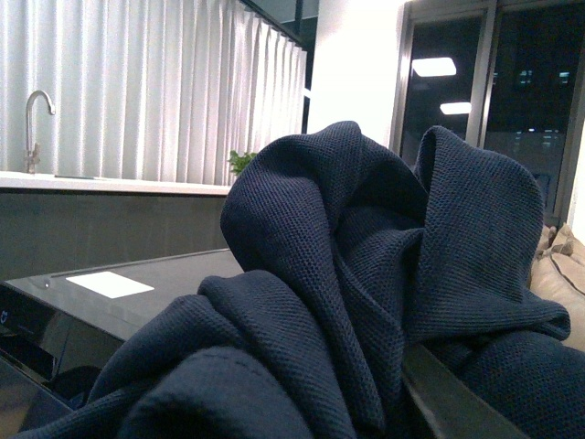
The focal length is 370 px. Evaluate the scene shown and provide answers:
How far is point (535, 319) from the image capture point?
0.279 feet

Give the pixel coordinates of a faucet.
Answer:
(29, 127)

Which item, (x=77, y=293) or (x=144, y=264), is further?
(x=144, y=264)

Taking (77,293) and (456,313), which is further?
(77,293)

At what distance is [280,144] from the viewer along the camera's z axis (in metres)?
0.092

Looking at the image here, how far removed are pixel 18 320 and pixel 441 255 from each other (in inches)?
22.66

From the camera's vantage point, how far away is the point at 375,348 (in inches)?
2.74

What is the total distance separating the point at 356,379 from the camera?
6.5 centimetres

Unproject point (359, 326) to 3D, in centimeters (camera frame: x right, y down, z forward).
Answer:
(1.3, 2.0, 7.2)

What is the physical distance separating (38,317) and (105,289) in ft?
0.334

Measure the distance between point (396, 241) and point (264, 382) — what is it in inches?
1.67

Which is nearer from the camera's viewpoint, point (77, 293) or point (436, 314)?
point (436, 314)

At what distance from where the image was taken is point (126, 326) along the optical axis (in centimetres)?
42.4

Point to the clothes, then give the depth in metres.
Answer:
(366, 275), 0.080 metres

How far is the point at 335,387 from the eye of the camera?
0.206ft

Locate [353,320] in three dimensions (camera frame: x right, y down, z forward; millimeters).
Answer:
(12, 20, 73)

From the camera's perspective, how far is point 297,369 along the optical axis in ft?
0.202

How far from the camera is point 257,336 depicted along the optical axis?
2.50 inches
